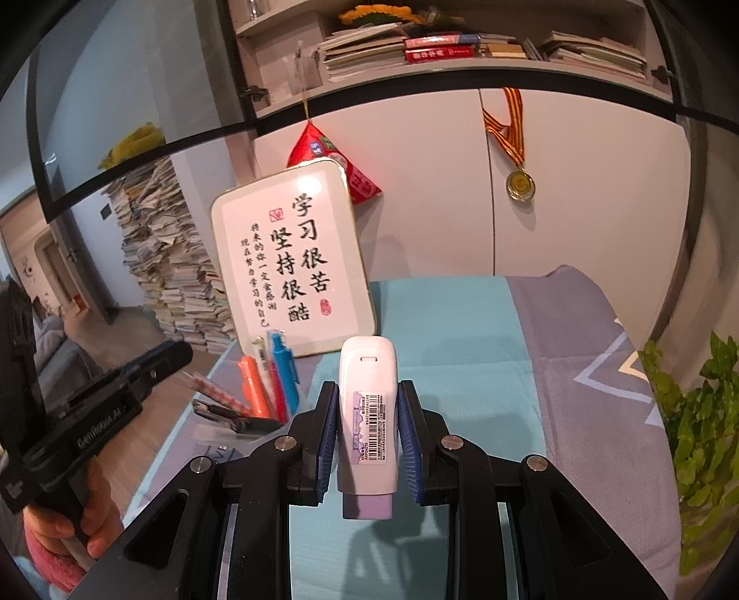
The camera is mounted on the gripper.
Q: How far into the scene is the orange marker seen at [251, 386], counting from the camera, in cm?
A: 20.4 cm
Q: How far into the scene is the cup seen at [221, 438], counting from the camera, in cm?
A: 28.0 cm
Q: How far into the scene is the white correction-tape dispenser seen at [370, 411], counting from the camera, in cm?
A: 10.6 cm
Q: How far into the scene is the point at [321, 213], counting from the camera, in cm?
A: 32.7 cm
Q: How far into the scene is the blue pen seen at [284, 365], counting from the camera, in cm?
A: 18.1 cm
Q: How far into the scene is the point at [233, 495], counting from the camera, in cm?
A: 6.2 cm
